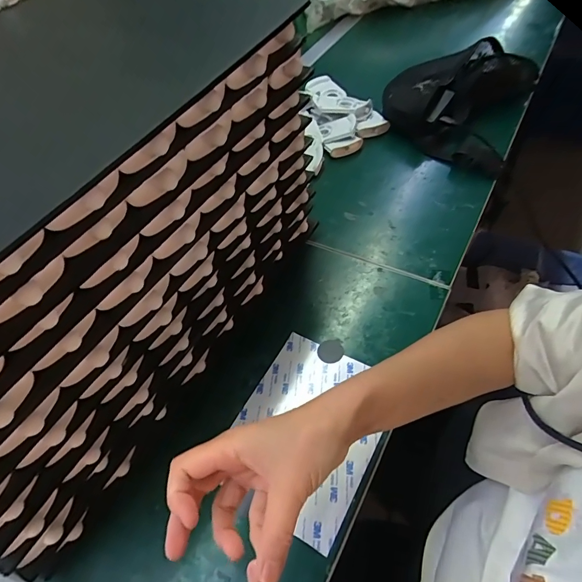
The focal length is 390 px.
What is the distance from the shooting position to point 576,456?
0.284 meters

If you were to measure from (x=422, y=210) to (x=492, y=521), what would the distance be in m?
0.400

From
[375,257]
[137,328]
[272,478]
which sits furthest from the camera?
[375,257]

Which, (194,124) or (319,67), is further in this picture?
(319,67)

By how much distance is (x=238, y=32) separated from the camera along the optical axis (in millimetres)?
432

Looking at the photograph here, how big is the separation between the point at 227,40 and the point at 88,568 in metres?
0.557

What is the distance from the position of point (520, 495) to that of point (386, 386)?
0.711ft

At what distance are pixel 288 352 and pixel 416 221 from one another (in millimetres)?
278

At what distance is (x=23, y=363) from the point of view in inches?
10.17

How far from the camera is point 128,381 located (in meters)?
0.346

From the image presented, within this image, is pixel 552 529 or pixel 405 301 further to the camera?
pixel 405 301

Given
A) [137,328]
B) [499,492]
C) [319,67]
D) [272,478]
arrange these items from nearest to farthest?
1. [272,478]
2. [137,328]
3. [499,492]
4. [319,67]

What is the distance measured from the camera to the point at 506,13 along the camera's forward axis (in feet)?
3.686

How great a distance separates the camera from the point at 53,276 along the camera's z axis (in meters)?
0.260

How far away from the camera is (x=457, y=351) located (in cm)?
34.2

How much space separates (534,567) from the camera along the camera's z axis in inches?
10.46

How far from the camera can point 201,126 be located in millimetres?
305

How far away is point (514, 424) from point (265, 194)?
35.0 centimetres

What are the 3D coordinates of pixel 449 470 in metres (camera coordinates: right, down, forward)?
(0.245, 0.278, 0.604)

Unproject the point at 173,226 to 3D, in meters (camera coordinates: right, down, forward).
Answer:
(-0.093, -0.051, 0.313)

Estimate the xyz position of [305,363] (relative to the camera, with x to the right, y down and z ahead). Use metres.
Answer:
(0.016, 0.081, 0.439)

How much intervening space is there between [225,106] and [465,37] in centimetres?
127.8
